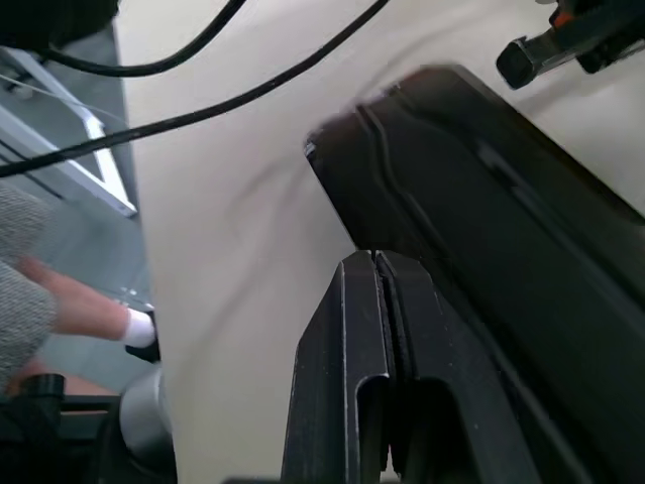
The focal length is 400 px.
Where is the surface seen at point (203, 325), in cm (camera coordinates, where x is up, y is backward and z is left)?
(-4.0, -19.0, 5.7)

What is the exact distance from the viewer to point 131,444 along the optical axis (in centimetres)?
33.1

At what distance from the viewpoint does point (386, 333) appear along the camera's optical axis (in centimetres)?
6.4

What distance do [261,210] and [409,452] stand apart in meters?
0.165

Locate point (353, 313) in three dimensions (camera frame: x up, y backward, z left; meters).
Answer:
(-0.012, -0.066, -0.005)

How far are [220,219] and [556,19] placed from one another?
178 millimetres

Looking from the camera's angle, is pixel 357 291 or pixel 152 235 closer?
pixel 357 291

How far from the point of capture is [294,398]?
0.062 metres

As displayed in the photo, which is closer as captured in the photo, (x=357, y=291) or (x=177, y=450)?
(x=357, y=291)

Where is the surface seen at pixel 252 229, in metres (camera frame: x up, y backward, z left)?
(0.007, -0.208, 0.036)

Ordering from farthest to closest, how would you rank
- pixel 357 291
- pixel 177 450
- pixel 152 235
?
pixel 152 235 > pixel 177 450 > pixel 357 291

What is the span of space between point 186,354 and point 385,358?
15.0 centimetres

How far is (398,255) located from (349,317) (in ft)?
0.079

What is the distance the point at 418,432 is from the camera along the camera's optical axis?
6.0 cm

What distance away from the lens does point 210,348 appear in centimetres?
18.3

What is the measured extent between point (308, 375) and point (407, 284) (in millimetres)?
24

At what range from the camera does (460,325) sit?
0.218 ft

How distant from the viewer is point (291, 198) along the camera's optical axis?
0.683 ft

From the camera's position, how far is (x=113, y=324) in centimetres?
84.6

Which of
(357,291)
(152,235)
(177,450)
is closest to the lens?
(357,291)

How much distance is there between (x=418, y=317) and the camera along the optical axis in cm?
6.6

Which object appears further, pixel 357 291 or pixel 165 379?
pixel 165 379
